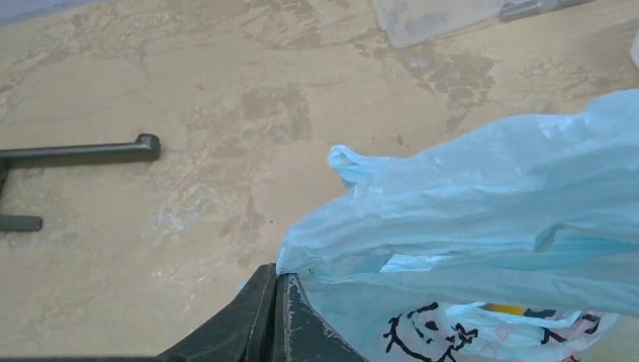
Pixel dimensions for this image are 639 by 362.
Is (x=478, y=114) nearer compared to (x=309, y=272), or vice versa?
(x=309, y=272)

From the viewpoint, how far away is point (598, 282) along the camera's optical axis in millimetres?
157

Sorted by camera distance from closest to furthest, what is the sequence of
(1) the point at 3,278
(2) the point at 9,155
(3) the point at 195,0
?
(1) the point at 3,278
(2) the point at 9,155
(3) the point at 195,0

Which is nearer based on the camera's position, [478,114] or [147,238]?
[147,238]

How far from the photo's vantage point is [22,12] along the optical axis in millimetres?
576

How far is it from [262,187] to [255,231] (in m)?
0.048

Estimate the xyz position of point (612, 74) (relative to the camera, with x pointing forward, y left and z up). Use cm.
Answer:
(51.1, -33.2, 12.0)

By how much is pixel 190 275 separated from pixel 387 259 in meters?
0.304

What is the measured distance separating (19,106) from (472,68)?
0.534 metres

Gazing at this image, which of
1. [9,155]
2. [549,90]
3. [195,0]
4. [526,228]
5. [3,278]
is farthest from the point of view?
[195,0]

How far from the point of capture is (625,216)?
0.457 feet

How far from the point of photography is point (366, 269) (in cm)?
15.3

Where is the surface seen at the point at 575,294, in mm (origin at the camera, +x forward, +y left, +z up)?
(158, -92, -41)

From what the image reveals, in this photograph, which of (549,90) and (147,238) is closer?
(147,238)

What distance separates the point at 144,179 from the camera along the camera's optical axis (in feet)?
1.497

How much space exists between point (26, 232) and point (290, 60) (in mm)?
345

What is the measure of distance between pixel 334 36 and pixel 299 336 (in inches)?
19.71

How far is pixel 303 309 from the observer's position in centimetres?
10.3

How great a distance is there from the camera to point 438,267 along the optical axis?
0.154 m

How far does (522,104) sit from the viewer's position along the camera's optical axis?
49.5 centimetres

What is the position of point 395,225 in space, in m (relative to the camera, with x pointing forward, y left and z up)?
(0.141, -0.024, -0.015)

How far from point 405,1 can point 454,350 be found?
47.9cm

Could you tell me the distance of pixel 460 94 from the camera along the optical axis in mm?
501
